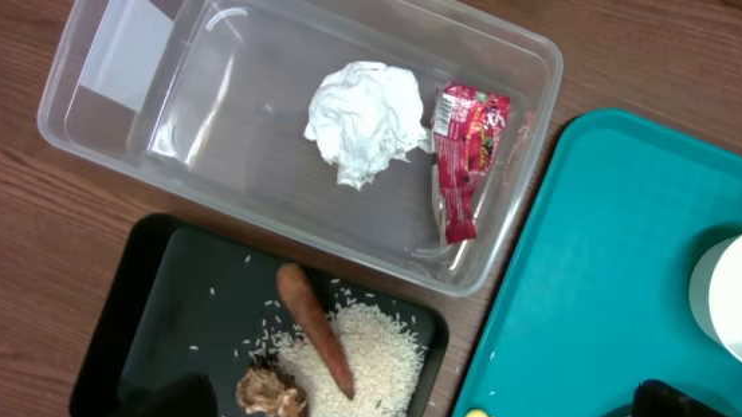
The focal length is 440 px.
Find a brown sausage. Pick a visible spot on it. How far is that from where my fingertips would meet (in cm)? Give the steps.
Where the fingertips would meet: pixel (421, 396), depth ≈ 9.5 cm
Brown sausage: pixel (294, 286), depth ≈ 36.1 cm
Forward = object depth - fingertip depth = 36.1 - 9.5 = 26.6 cm
Right of the fingertips ≈ -10.8 cm
Down from the fingertips ≈ 0.2 cm
Distance = √(forward² + right² + down²) = √(26.6² + (-10.8)² + 0.2²) = 28.7 cm
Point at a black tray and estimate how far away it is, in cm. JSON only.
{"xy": [165, 315], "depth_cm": 38.3}
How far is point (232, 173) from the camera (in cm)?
38.5
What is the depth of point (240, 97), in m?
0.39
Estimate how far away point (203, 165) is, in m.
0.39
